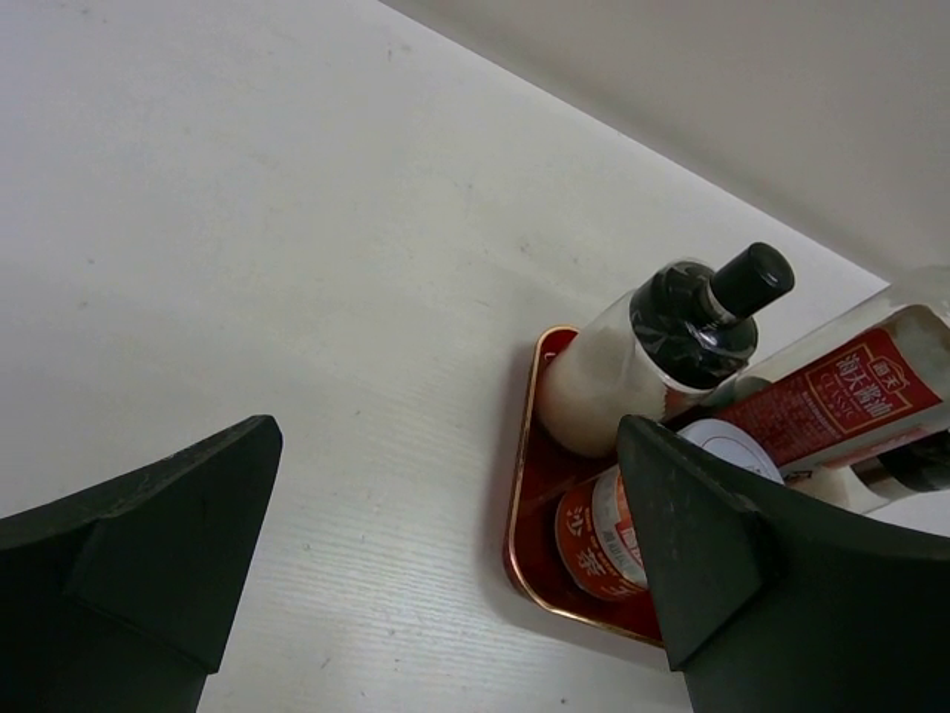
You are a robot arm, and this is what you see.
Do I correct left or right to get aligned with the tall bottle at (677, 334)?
right
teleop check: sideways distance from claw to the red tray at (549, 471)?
5.1 cm right
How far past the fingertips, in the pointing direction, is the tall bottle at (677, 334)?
about 8.6 cm
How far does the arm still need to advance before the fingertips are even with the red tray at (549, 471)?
about 7.3 cm
